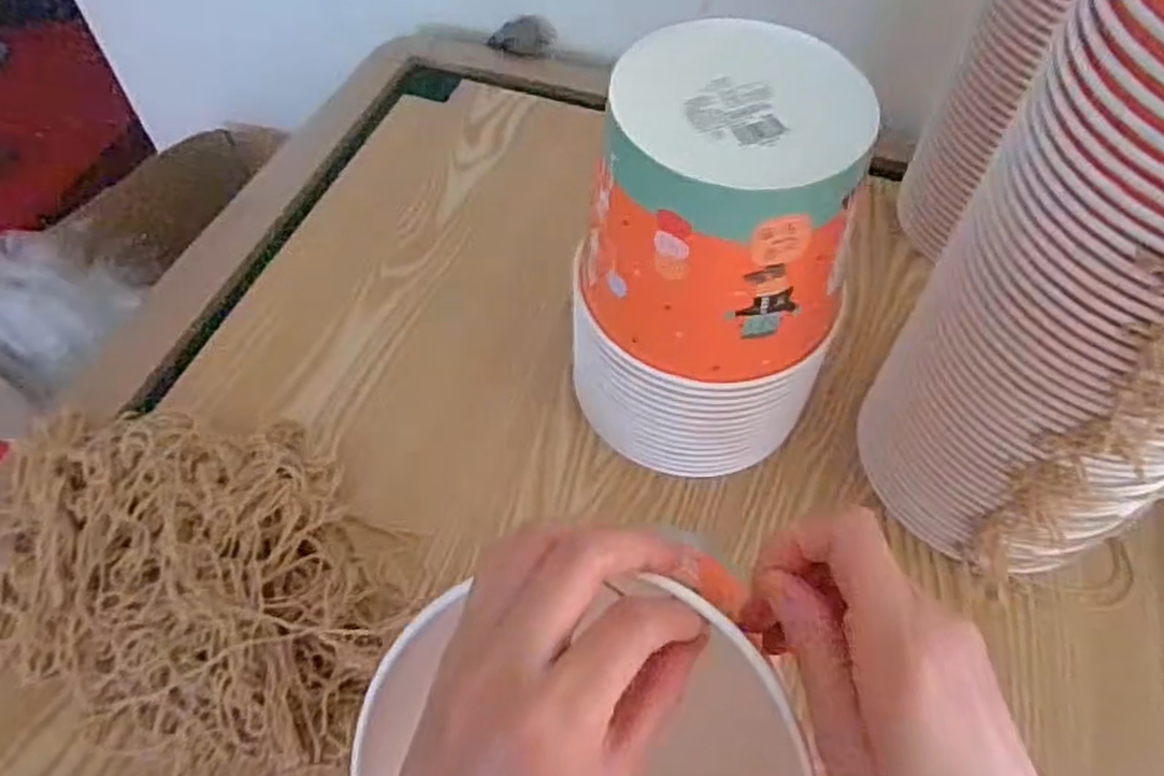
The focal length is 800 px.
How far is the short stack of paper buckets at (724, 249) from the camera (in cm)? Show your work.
Opposite edges: (760, 20), (674, 475)
Physical span ~ 27.2 cm
Apparent span = sqrt((760 - 674)**2 + (475 - 20)**2) = 463 px
Distance = focal length * physical span / apparent span = 800 * 27.2 / 463 = 47.0 cm
